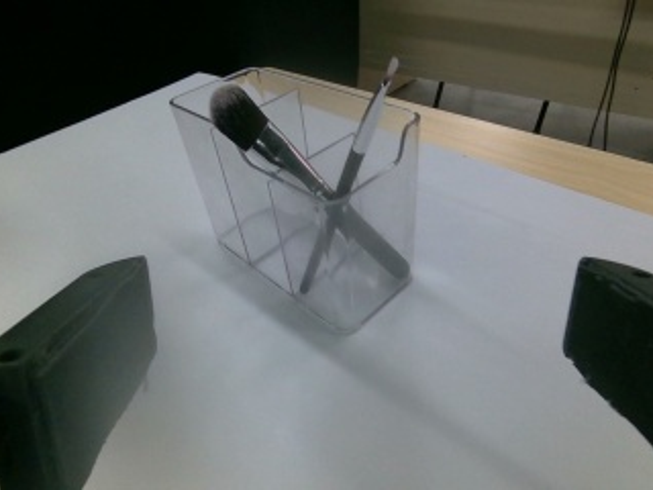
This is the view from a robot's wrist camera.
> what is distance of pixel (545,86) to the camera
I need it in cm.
Maybe 129.9cm.
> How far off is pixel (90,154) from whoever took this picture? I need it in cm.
Around 43.1cm.
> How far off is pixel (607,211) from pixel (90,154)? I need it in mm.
I'd say 442mm.
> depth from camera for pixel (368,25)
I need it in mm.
1567mm from the camera.
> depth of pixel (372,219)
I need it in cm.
It's 20.0cm away.
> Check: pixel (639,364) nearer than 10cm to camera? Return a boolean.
true
